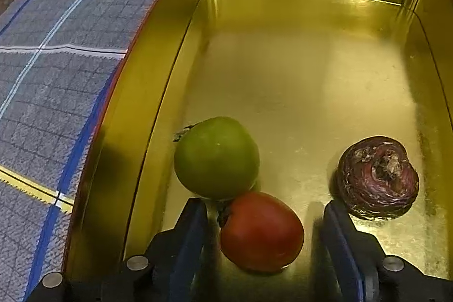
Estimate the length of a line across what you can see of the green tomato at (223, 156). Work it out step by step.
True size ~ 3.5 cm
Edges: (178, 179), (254, 141)
Apparent size = sqrt((254 - 178)**2 + (179 - 141)**2) = 85 px
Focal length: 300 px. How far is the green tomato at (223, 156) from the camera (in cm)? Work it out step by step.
Depth = focal length * true size / apparent size = 300 * 3.5 / 85 = 12.4 cm
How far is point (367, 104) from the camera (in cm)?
16.4
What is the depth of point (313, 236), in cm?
13.0
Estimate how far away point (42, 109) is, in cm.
16.8
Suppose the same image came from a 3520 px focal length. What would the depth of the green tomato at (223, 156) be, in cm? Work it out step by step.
Depth = focal length * true size / apparent size = 3520 * 3.5 / 85 = 144.9 cm
